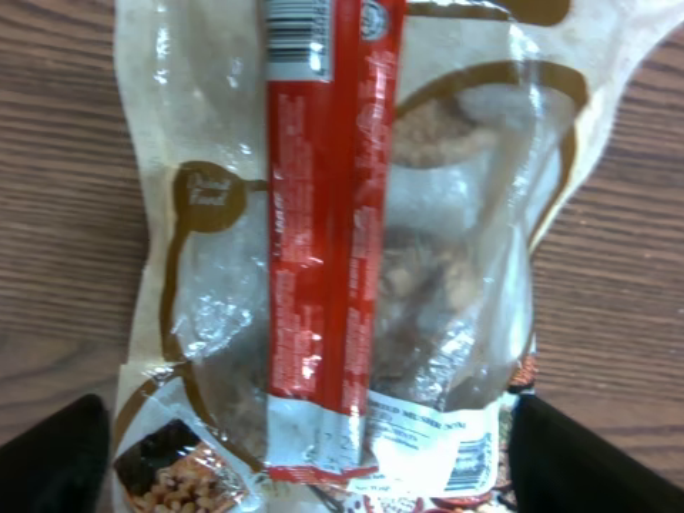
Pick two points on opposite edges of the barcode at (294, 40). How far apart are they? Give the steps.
Actual size ≈ 1.3 cm
Opposite edges: (268, 40), (331, 40)
Apparent size = 331 - 268 = 63 px
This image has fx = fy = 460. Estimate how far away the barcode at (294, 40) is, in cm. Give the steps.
Depth = focal length · actual size / apparent size = 460 · 1.3 / 63 = 9.5 cm
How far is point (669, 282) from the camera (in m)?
0.158
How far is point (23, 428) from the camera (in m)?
0.179
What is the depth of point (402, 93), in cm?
11.3
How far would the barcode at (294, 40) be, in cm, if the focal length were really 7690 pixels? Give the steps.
Depth = focal length · actual size / apparent size = 7690 · 1.3 / 63 = 158.7 cm
